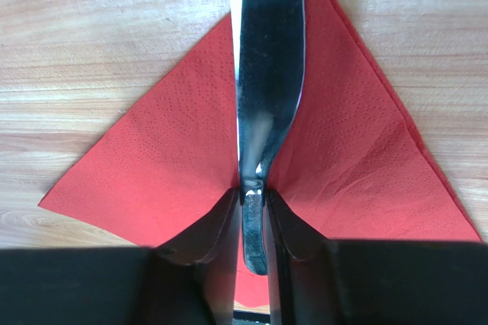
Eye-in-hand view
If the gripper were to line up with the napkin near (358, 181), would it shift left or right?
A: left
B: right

B

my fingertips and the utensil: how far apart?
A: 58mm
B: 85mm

B

